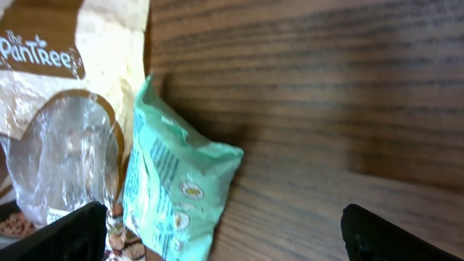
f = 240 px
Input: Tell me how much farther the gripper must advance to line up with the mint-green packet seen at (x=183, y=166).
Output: 1.8 cm
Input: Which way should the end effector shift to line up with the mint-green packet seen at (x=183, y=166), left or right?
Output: left
